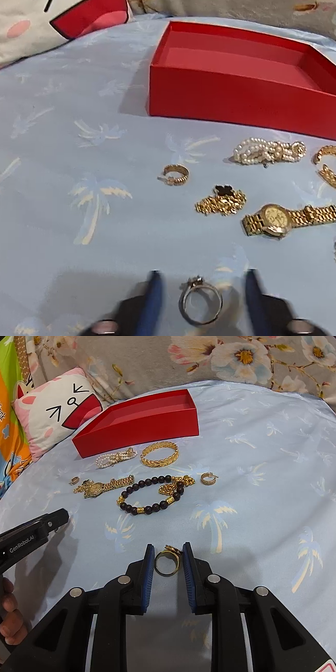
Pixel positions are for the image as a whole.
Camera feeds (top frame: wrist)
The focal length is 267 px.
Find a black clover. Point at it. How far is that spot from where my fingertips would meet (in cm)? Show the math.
Where the fingertips would meet: pixel (201, 276), depth ≈ 13.1 cm
Black clover: pixel (221, 201), depth ≈ 17.0 cm
Forward = object depth − fingertip depth = 17.0 − 13.1 = 3.9 cm
Right of the fingertips ≈ 1.3 cm
Down from the fingertips ≈ -3.9 cm
Straight-line distance = √(forward² + right² + down²) = √(3.9² + 1.3² + (-3.9)²) = 5.7 cm
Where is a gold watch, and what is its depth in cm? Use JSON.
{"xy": [288, 220], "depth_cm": 16.3}
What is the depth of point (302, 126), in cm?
24.0
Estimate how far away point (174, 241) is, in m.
0.148
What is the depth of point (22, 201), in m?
0.148
